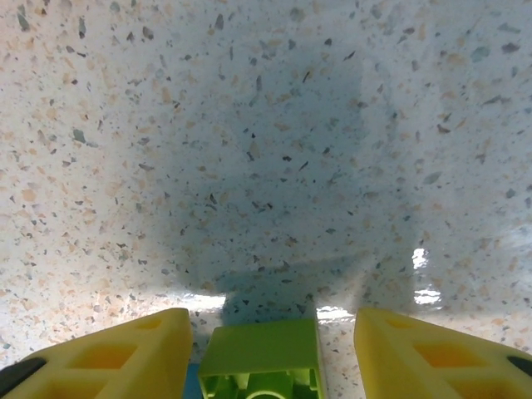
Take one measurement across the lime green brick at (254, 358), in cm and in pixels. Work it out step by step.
True size ≈ 3.2 cm
Edges: (203, 358), (319, 358)
Apparent size = 319 - 203 = 116 px
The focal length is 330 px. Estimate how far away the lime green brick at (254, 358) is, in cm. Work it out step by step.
Distance from the camera = focal length × true size / apparent size = 330 × 3.2 / 116 = 9.1 cm
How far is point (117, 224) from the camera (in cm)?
10.0
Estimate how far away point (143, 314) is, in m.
0.108
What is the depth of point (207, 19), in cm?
8.1
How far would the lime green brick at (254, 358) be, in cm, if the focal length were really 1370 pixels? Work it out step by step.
Distance from the camera = focal length × true size / apparent size = 1370 × 3.2 / 116 = 37.8 cm
